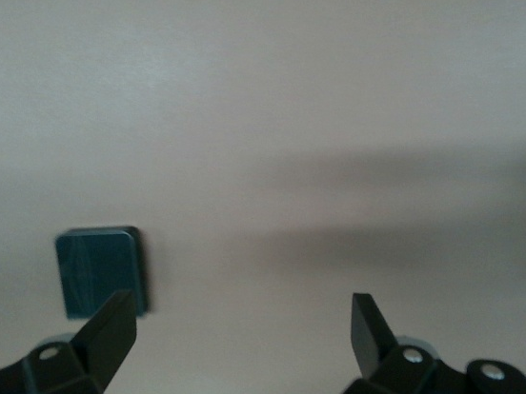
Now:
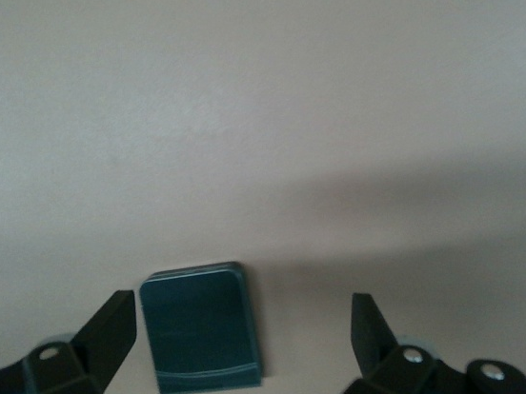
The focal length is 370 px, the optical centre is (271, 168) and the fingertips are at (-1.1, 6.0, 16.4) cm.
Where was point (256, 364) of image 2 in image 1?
[140, 302]
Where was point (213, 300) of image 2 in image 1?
[112, 254]
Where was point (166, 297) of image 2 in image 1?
[77, 249]
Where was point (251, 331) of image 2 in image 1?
[137, 280]
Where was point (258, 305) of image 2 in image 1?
[147, 262]
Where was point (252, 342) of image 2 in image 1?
[137, 287]
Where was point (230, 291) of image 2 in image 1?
[124, 249]
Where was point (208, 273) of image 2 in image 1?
[110, 234]
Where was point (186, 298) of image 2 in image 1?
[92, 251]
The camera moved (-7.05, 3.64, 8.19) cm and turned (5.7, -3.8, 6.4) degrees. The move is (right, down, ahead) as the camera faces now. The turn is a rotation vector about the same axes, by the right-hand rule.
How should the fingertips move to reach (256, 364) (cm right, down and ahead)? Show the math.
Match in image 1: (140, 302)
Lens distortion: small
Without the rotation = (140, 302) rotated by (-5.7, 3.8, -6.4) degrees = (180, 355)
Disparity in x = 180 − 256 = -76 px
Pixels from centre = 180 − 271 = -91 px
Depth = (focal length × move right − pixels from centre × move ahead) / disparity = (370 × (-7.05) − (-91) × 8.19) / (-76) = (-2608.5 − (-745.29)) / (-76) = -1863.21 / (-76) = 24.5 cm
Right of the camera = (x − centre x) × depth / focal length = (256 − 271) × 24.5 / 370 = -1.0 cm
Down from the camera = (y − centre y) × depth / focal length = (364 − 168) × 24.5 / 370 = 13.0 cm
From the fingertips = (right, down, depth) − fingertips = (-1.0, 13.0, 24.5) − (-1.1, 6.0, 16.4) = (0.1, 7.0, 8.1) cm
Would closing now pinch that exact spot? no
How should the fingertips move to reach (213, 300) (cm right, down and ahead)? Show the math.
Match in image 1: (112, 254)
Lens distortion: small
Without the rotation = (112, 254) rotated by (-5.7, 3.8, -6.4) degrees = (148, 307)
Disparity in x = 148 − 213 = -65 px
Pixels from centre = 148 − 271 = -123 px
Depth = (focal length × move right − pixels from centre × move ahead) / disparity = (370 × (-7.05) − (-123) × 8.19) / (-65) = (-2608.5 − (-1007.37)) / (-65) = -1601.13 / (-65) = 24.6 cm
Right of the camera = (x − centre x) × depth / focal length = (213 − 271) × 24.6 / 370 = -3.9 cm
Down from the camera = (y − centre y) × depth / focal length = (300 − 168) × 24.6 / 370 = 8.8 cm
From the fingertips = (right, down, depth) − fingertips = (-3.9, 8.8, 24.6) − (-1.1, 6.0, 16.4) = (-2.8, 2.8, 8.2) cm
Would closing now pinch that exact spot? no
